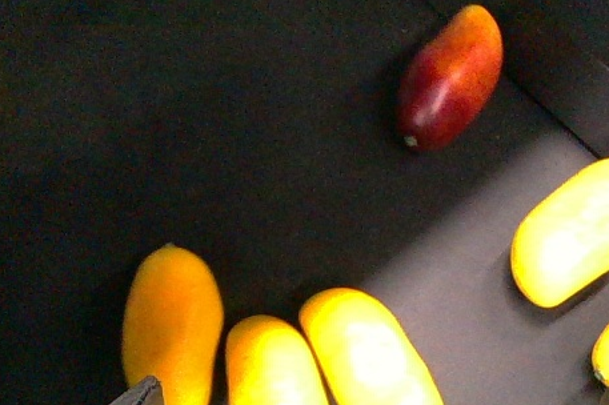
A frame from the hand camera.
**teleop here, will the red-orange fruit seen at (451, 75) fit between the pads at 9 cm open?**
Yes

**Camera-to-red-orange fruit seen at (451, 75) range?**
37.3 cm

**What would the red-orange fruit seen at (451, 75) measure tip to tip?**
10.3 cm

